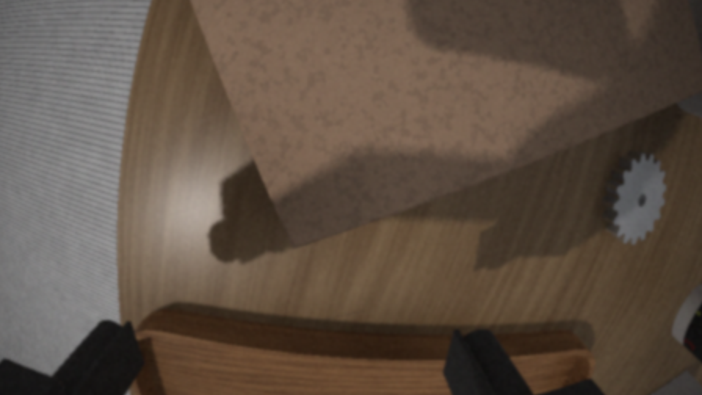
How far must the jaws travel forward to reach the level of the gear?
around 1.2in

How distant is the box at <430, 43> from the gripper fingertips?
around 3.7in

how should the end effector move to reach the spot at pixel <423, 209>, relative to itself
2.0in right, 1.3in up, 1.8in forward

Up-down offset from the TCP line to the gear, per the wrist camera?
1.7in up

